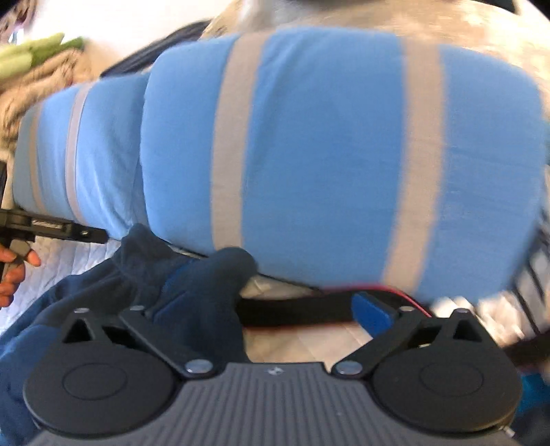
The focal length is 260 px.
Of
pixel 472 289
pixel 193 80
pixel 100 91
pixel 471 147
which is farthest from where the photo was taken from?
pixel 100 91

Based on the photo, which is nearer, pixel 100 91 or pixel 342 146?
pixel 342 146

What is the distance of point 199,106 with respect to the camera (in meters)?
0.311

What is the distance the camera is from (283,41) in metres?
0.263

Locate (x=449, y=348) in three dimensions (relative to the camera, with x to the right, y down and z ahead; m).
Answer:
(0.050, 0.033, 0.055)

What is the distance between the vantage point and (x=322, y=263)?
12.42 inches

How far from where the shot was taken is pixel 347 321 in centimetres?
27.6

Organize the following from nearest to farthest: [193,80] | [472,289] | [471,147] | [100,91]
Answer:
[471,147] → [472,289] → [193,80] → [100,91]

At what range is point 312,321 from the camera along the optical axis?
10.95 inches

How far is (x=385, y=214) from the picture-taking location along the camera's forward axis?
270 mm

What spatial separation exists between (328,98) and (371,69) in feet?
0.209

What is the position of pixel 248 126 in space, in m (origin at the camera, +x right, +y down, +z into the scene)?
(-0.031, -0.131, 0.294)

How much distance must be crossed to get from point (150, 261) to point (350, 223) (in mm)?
262

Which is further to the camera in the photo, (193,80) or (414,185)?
(193,80)

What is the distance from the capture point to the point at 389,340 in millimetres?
67

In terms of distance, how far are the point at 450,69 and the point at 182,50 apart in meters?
0.389

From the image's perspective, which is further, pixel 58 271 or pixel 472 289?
pixel 58 271

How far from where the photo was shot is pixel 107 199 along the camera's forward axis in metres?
0.412

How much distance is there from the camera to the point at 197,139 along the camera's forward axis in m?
0.325

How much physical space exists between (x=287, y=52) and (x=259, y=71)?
0.145 feet

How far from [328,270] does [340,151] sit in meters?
0.146

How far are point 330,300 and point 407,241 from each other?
114 mm

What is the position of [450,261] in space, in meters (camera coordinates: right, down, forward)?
(0.214, 0.034, 0.258)
